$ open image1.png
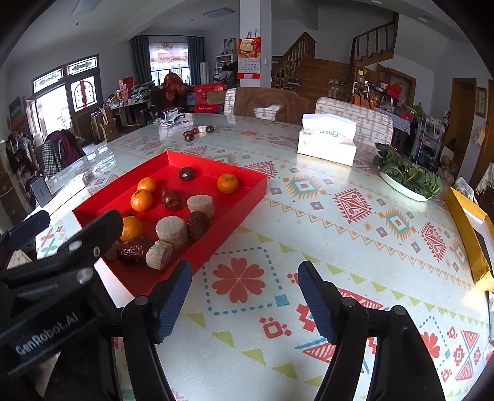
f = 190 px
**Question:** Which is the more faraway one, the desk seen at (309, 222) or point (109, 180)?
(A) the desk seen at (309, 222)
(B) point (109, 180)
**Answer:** B

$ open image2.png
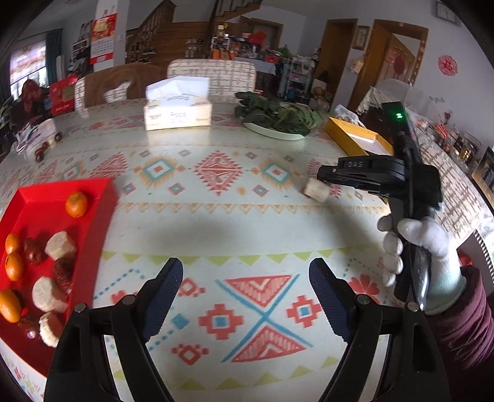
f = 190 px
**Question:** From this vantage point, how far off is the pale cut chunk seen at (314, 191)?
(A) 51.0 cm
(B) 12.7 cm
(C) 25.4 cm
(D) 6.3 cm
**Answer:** C

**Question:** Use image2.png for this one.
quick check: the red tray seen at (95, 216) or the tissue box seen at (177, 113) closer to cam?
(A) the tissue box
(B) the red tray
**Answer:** B

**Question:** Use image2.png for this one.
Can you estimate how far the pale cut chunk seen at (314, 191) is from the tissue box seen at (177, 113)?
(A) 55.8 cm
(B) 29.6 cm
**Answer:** B

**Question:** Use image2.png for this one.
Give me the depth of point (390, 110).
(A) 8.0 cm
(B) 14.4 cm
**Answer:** B

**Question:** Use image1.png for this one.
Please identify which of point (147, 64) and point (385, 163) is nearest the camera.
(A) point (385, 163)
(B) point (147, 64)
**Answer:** A

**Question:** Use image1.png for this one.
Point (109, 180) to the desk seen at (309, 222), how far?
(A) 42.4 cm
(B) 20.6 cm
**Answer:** A

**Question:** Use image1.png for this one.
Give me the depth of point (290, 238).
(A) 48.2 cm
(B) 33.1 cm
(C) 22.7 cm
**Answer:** C

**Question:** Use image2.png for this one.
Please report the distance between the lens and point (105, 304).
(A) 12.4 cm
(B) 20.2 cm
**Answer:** A

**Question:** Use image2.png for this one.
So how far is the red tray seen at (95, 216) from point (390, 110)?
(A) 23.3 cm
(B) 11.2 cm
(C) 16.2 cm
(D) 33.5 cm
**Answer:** D

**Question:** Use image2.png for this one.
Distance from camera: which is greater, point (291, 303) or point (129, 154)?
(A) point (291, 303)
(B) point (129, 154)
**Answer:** B

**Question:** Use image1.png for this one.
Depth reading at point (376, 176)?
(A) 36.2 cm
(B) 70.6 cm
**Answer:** A

